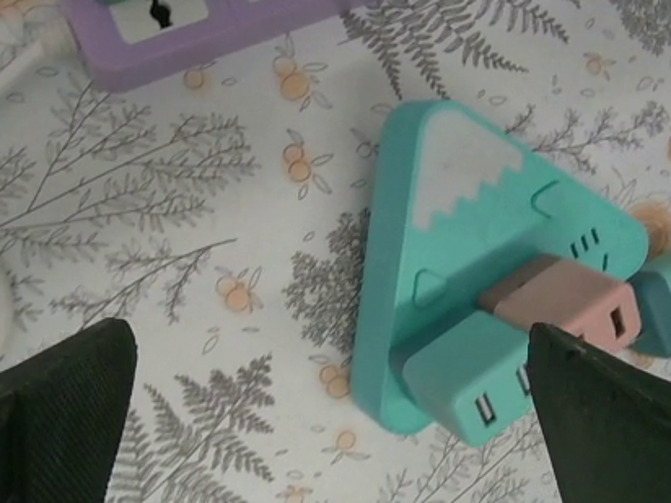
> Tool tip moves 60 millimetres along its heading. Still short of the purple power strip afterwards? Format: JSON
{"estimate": true}
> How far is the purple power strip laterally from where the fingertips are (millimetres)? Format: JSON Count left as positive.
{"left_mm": 38}
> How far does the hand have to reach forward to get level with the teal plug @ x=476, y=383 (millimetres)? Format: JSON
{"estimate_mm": 22}
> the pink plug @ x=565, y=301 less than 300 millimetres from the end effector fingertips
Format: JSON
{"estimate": true}
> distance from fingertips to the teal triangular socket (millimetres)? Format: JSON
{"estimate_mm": 123}
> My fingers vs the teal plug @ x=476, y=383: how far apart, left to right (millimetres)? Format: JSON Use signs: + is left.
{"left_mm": -49}
